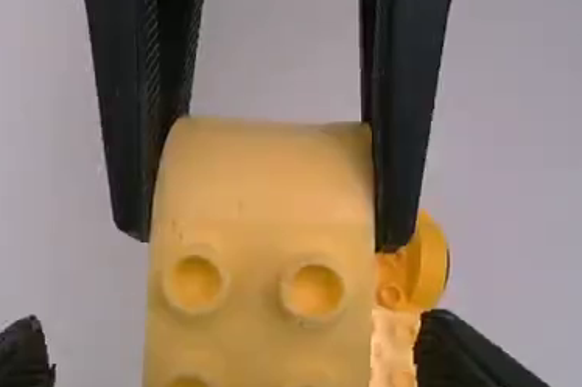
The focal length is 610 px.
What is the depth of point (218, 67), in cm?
30.1
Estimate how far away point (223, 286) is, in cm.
8.3
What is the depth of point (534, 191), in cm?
29.2
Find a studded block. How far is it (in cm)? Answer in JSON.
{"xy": [259, 347], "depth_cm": 8.4}
